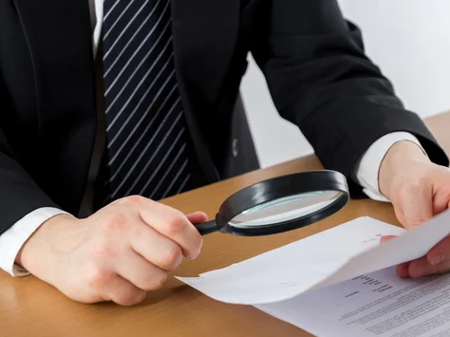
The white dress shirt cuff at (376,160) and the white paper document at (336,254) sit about 15.3 cm from each other.
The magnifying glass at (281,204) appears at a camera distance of 78.2 cm.
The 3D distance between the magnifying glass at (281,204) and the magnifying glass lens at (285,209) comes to 1.3 cm.
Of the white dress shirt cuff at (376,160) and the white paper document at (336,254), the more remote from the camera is the white dress shirt cuff.
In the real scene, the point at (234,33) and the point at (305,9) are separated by 7.3 cm, point to point.
